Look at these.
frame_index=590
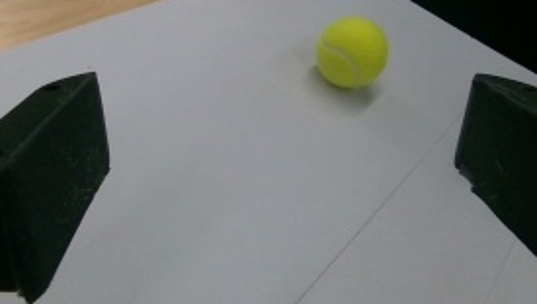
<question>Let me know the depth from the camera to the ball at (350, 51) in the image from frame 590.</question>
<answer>14.6 inches</answer>
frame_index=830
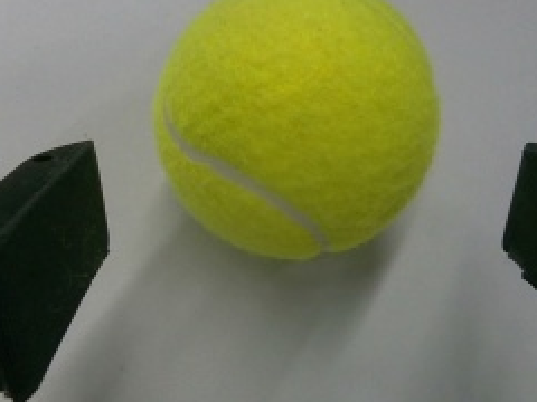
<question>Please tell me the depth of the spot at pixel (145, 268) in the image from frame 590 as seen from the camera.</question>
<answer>9.9 inches</answer>
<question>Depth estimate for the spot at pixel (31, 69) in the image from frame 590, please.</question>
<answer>13.1 inches</answer>
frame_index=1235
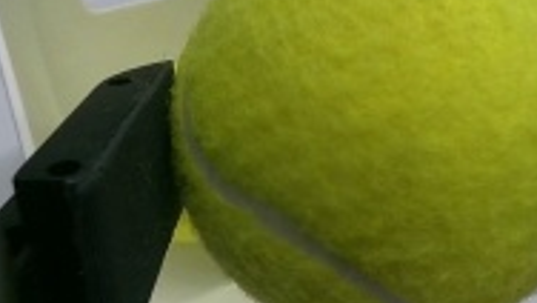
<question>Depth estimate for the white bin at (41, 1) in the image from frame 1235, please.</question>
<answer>9.9 inches</answer>
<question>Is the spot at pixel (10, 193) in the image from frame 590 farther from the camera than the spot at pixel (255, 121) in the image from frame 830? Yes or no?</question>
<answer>no</answer>
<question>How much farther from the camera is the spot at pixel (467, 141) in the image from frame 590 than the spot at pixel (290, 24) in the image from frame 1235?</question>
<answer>1.2 inches</answer>
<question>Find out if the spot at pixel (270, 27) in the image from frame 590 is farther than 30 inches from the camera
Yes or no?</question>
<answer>no</answer>
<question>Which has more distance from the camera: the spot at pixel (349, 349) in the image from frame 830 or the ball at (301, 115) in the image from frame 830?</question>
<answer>the spot at pixel (349, 349) in the image from frame 830</answer>
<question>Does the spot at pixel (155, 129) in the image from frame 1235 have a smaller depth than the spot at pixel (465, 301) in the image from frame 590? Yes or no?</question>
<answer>yes</answer>
